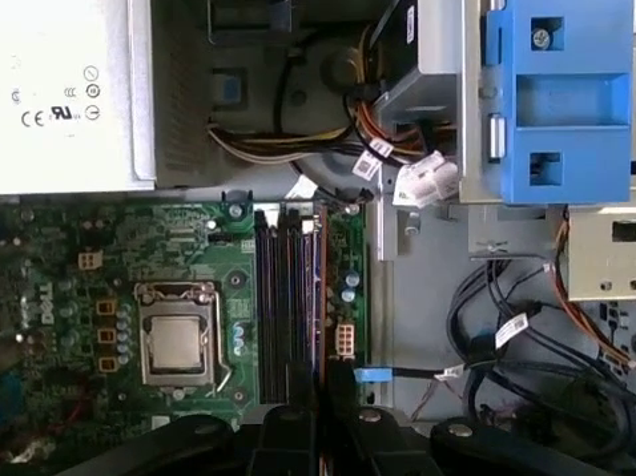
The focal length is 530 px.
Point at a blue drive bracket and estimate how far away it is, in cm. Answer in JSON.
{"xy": [562, 33], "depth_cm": 16.8}
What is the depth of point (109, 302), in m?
0.326
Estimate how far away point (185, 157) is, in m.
0.241
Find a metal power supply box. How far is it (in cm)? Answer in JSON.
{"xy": [44, 79], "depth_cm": 18.3}
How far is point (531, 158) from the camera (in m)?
0.173
